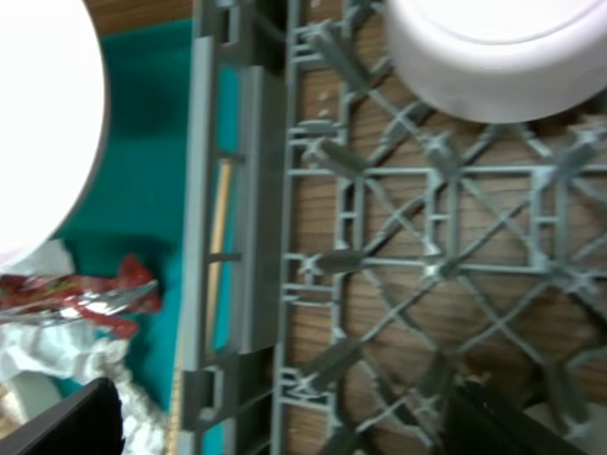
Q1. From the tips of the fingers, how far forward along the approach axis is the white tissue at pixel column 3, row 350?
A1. 20.7 cm

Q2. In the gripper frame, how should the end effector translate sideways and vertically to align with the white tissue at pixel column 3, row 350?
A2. Left: 20.9 cm and down: 15.3 cm

